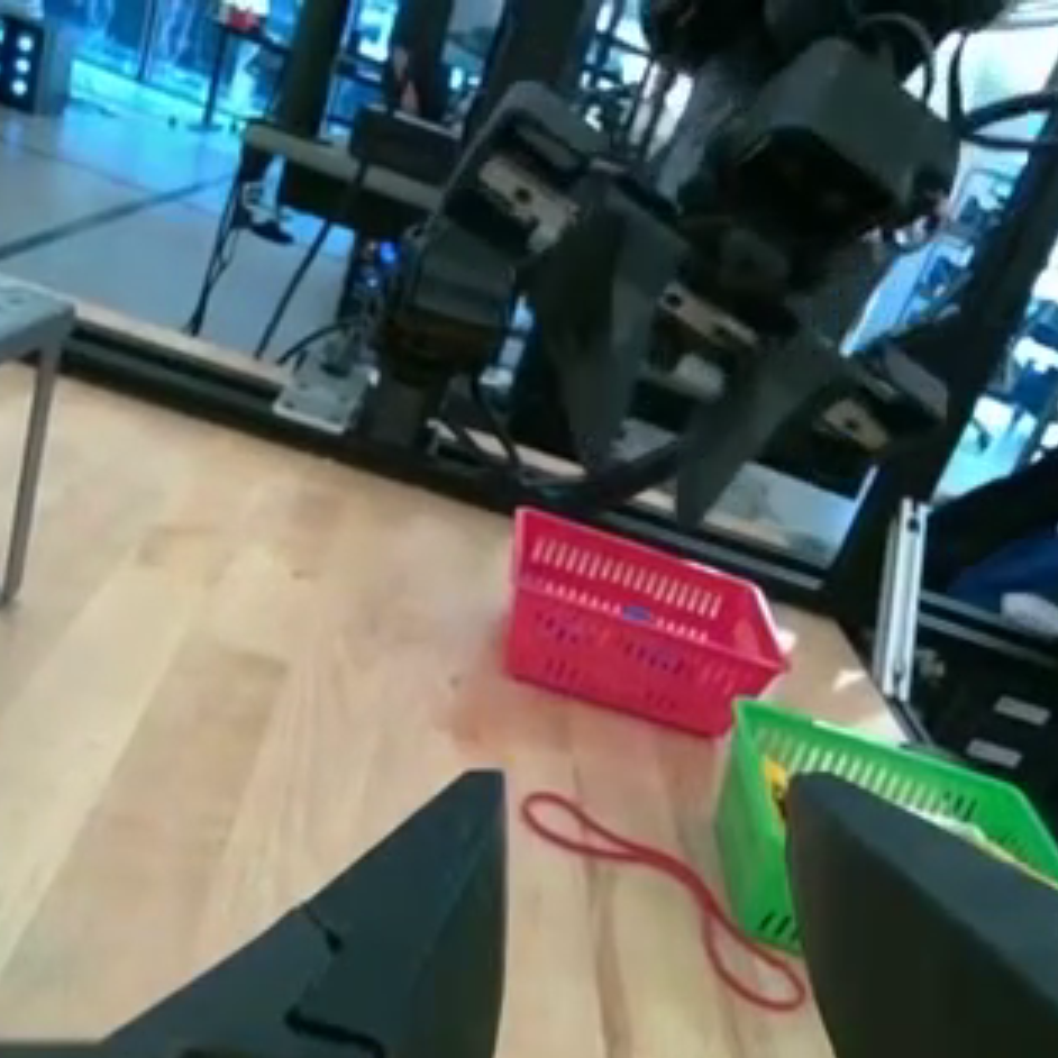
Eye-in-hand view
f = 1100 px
<question>After a quarter turn to the right, which edge would the green basket at (x=988, y=810) be closer to, the bottom or top? Return JSON.</question>
<answer>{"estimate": "bottom"}</answer>
<question>For a person standing where the camera is and facing the same way, which hand, left or right, is farther from the green basket at (x=988, y=810)? Return JSON.</question>
<answer>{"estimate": "left"}</answer>
